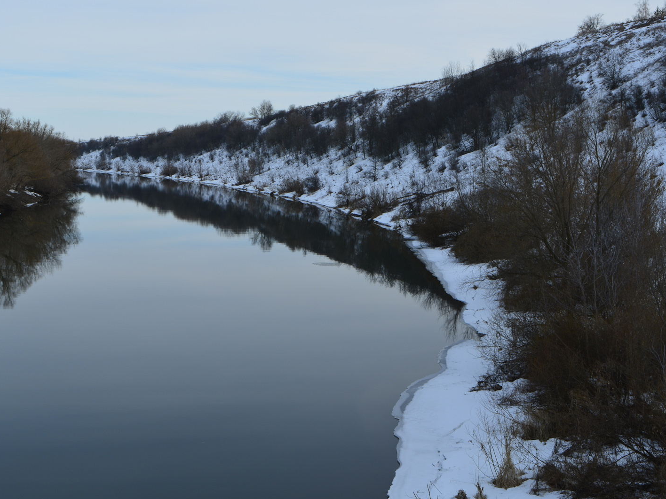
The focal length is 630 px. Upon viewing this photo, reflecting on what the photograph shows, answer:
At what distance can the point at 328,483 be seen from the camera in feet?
29.2

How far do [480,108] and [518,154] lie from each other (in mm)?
35818

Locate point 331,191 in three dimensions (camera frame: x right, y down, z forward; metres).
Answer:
(-0.15, -4.72, 51.60)

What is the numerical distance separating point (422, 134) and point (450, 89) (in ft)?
39.3

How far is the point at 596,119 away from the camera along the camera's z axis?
65.2ft

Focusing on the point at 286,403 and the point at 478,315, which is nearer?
the point at 286,403

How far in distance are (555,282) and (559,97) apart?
31.4 metres

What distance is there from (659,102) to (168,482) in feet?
108

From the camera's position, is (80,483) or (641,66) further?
(641,66)

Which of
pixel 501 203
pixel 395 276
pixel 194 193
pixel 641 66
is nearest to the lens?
pixel 501 203

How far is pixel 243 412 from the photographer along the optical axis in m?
11.3

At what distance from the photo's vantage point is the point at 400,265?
25577 mm

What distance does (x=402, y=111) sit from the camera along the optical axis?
60289 mm

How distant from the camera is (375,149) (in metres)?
56.4

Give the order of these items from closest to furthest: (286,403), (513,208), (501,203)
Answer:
(286,403), (513,208), (501,203)

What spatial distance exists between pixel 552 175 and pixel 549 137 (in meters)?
1.15

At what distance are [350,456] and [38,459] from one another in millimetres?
4709

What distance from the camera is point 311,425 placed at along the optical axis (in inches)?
426

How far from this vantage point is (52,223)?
1511 inches

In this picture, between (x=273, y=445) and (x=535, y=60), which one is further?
(x=535, y=60)

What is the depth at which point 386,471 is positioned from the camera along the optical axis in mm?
9316

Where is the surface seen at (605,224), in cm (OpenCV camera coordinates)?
(509, -48, 1212)

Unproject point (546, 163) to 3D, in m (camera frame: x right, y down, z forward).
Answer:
(4.55, -1.84, 13.70)
